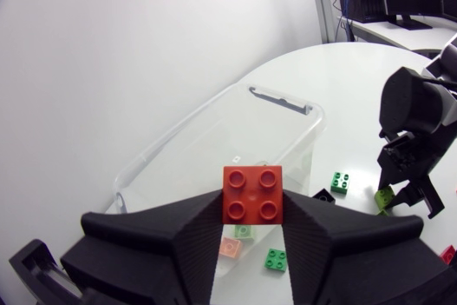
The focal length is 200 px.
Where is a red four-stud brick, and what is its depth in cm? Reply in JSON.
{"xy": [253, 191], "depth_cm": 10.0}
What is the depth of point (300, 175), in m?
0.28
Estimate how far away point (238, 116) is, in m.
0.36
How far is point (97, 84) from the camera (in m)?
0.38
